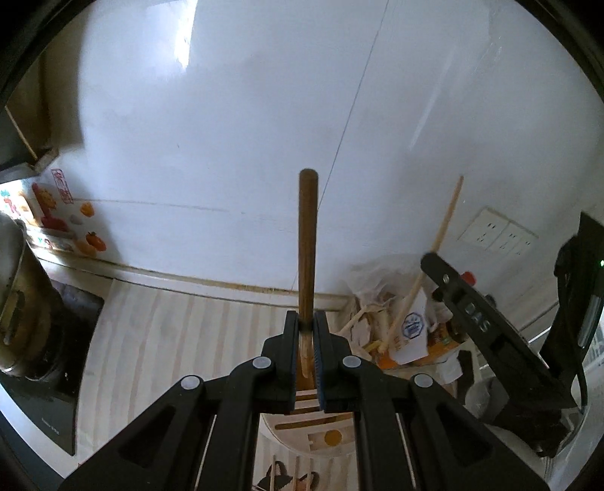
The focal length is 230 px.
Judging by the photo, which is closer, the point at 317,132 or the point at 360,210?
the point at 317,132

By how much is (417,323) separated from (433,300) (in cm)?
10.2

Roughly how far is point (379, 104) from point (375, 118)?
1.7cm

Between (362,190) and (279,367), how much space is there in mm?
257

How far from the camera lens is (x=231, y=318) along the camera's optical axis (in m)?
0.447

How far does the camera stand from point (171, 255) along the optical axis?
0.384 m

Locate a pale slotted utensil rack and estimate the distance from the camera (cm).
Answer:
(317, 422), 19.6 cm

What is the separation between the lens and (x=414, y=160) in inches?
9.68

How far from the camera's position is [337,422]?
0.634 ft

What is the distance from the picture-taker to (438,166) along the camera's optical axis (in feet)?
0.813

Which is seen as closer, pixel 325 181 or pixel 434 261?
pixel 434 261

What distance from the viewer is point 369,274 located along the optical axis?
1.289 feet

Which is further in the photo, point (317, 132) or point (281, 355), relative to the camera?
point (317, 132)

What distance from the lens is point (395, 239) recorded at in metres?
0.350

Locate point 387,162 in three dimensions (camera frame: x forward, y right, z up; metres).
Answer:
(0.253, 0.101, 0.113)

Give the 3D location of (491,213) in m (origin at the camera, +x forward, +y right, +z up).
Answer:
(0.292, 0.318, 0.072)

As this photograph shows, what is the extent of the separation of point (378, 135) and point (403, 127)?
0.032 m

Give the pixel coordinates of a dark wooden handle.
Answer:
(308, 241)

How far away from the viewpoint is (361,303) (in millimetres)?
373
